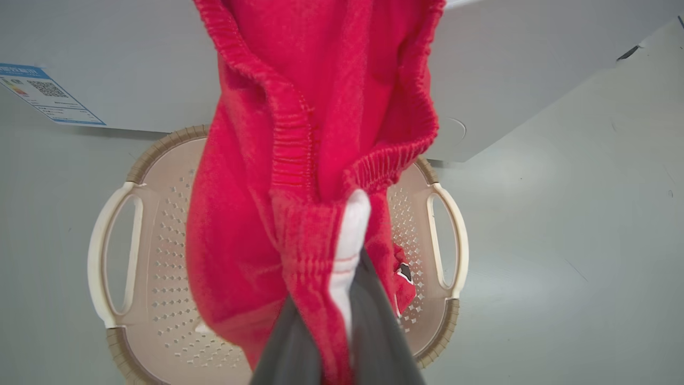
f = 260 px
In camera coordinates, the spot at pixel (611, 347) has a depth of 382 mm.
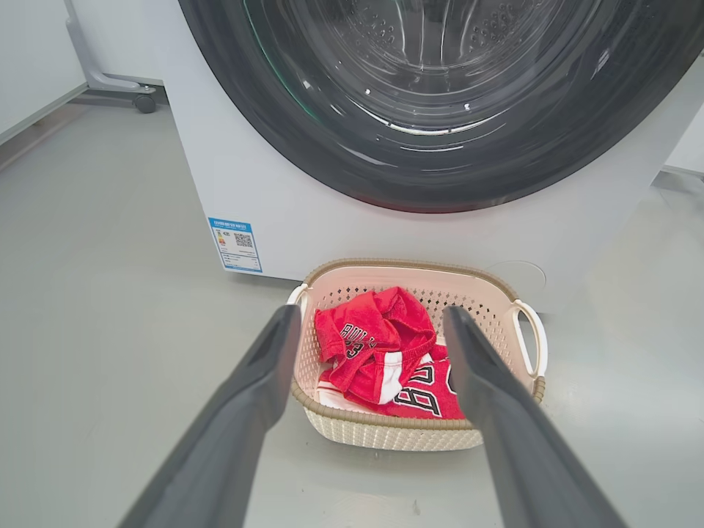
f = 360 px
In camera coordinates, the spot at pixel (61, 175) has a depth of 799 mm.
